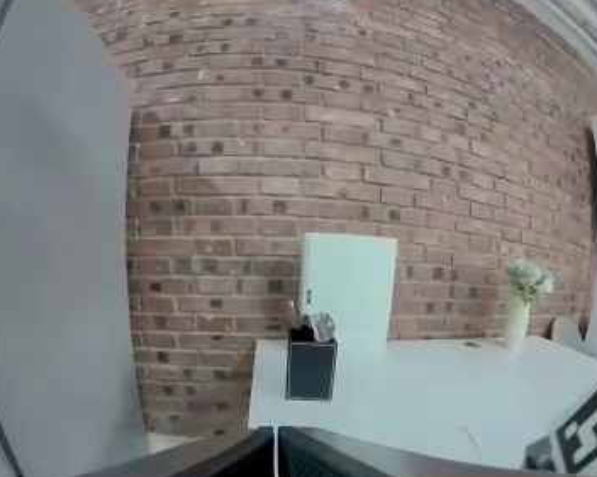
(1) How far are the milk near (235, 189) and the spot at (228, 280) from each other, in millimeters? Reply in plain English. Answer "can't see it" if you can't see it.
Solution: can't see it
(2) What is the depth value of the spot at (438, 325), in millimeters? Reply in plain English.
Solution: Roughly 769 mm from the viewpoint.
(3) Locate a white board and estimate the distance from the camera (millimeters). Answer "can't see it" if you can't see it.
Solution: (345, 282), 604 mm
